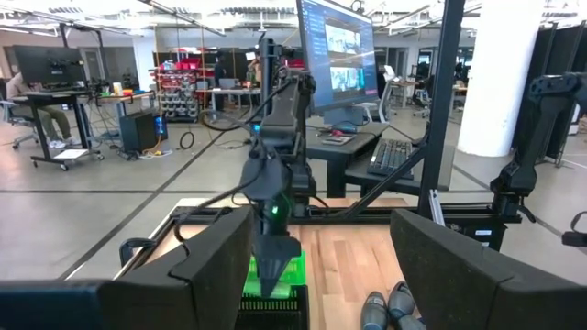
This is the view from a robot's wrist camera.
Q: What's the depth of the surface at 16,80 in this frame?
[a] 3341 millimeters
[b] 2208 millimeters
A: [a] 3341 millimeters
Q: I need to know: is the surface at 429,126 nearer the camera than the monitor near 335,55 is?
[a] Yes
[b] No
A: [a] Yes
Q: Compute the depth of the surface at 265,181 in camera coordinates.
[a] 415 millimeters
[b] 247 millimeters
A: [a] 415 millimeters
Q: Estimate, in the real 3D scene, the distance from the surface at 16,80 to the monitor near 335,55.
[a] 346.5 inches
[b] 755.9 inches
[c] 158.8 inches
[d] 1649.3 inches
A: [c] 158.8 inches
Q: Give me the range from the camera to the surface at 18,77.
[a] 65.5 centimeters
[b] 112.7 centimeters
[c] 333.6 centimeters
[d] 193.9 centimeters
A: [c] 333.6 centimeters
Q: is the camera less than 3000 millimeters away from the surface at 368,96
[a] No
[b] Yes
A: [b] Yes
